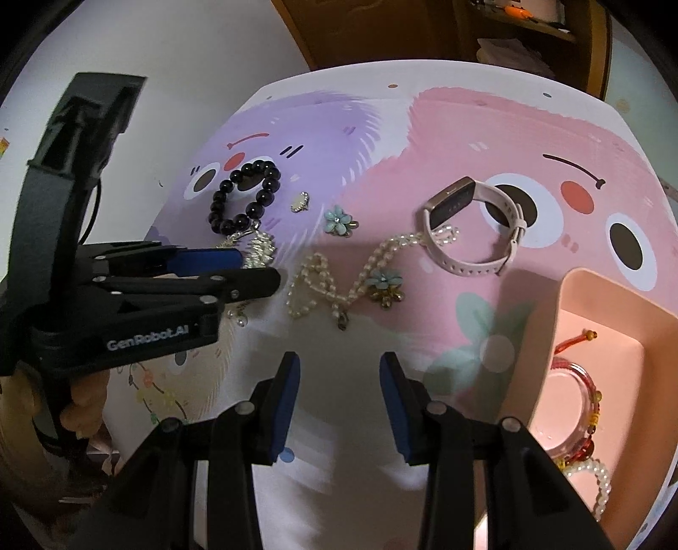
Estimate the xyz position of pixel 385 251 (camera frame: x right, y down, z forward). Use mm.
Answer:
(30, -26, 165)

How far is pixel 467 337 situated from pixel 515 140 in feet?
0.621

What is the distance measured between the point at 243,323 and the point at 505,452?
177 mm

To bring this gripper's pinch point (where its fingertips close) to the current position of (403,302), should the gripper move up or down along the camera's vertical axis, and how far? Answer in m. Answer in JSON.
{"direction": "up", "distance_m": 0.030}

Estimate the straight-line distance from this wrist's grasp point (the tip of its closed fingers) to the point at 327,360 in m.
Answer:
0.024

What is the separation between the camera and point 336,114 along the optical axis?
0.254m

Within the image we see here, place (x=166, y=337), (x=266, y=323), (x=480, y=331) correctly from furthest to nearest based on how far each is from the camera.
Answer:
1. (x=266, y=323)
2. (x=480, y=331)
3. (x=166, y=337)

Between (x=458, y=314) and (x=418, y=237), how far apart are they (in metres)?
0.057

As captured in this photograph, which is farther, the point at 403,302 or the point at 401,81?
the point at 401,81

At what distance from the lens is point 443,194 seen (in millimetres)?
140

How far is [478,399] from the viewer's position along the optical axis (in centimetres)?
11.5

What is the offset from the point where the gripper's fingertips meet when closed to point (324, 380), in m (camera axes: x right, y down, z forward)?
(-0.010, 0.016, 0.018)

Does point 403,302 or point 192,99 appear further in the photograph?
point 192,99

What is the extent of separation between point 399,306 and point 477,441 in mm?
94

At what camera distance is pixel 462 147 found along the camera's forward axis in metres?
0.179

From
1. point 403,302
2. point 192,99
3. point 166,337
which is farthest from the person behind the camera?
point 192,99

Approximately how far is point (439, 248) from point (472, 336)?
53 mm

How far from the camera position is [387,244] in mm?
165

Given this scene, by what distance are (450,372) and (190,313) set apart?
127 mm

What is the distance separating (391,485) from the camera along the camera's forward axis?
111mm

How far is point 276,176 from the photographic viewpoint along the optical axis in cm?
22.6

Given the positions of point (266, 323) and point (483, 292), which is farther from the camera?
point (266, 323)

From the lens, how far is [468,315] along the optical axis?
134 millimetres

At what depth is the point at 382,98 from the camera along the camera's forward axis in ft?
0.795

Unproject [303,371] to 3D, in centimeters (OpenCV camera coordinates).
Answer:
(-2.2, 4.9, 15.3)

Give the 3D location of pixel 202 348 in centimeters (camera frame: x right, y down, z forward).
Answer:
(-11.1, 4.6, 18.6)

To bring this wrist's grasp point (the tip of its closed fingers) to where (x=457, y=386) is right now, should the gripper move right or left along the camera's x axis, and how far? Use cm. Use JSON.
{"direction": "right", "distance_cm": 6.2}
